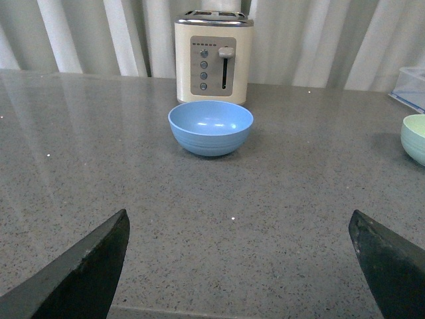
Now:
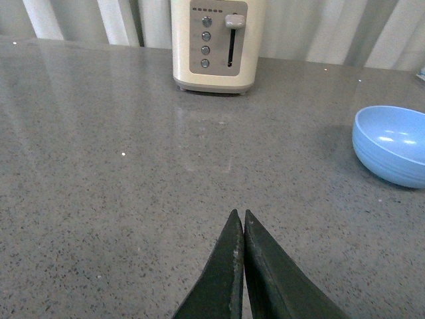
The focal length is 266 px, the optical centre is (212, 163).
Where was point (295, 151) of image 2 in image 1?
[279, 154]
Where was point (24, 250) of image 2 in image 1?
[63, 220]
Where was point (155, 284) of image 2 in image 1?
[165, 240]
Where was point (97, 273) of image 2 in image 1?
hidden
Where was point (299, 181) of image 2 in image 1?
[281, 174]
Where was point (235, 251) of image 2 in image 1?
on the gripper
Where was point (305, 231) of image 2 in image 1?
[284, 207]
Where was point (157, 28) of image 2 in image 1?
[163, 61]
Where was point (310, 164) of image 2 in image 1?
[291, 163]
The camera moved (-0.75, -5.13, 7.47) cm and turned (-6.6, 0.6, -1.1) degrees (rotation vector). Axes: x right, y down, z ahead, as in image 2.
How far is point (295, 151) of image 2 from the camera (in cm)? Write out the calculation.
Match in image 1: (279, 154)
Lens distortion: small
Without the rotation = (279, 154) rotated by (6.6, -0.6, 1.1) degrees = (277, 124)
Disparity in y = 124 - 151 = -27 px
Pixels from centre = 124 - 163 = -39 px
Depth = (focal length * move down - pixels from centre * move ahead) / disparity = (266 * (-5.13) - (-39) * 7.47) / (-27) = (-1364.58 - (-291.33)) / (-27) = -1073.25 / (-27) = 39.8 cm
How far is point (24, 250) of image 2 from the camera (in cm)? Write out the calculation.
Match in image 1: (63, 220)
Lens distortion: small
Without the rotation = (63, 220) rotated by (6.6, -0.6, 1.1) degrees = (61, 186)
Disparity in y = 186 - 250 = -64 px
Pixels from centre = 186 - 163 = 23 px
Depth = (focal length * move down - pixels from centre * move ahead) / disparity = (266 * (-5.13) - 23 * 7.47) / (-64) = (-1364.58 - 171.81) / (-64) = -1536.39 / (-64) = 24.0 cm
